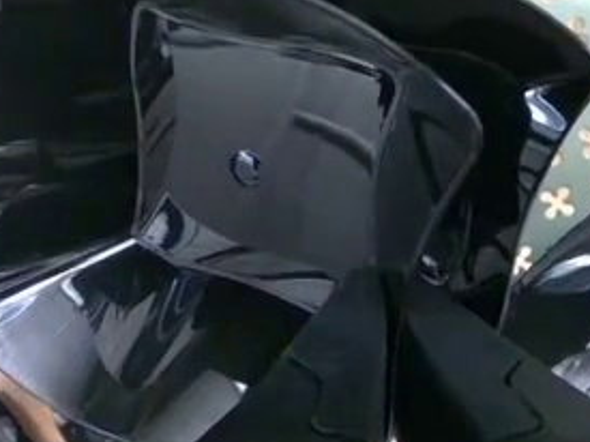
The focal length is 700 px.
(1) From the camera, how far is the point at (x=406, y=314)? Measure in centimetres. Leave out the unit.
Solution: 8.7
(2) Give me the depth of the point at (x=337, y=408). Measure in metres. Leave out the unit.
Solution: 0.064
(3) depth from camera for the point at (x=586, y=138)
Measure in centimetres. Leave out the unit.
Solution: 14.2
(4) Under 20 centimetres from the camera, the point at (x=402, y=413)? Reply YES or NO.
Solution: YES.
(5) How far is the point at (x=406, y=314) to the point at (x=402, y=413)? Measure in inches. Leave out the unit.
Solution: 0.5
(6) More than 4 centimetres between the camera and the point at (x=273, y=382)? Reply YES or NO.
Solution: YES.
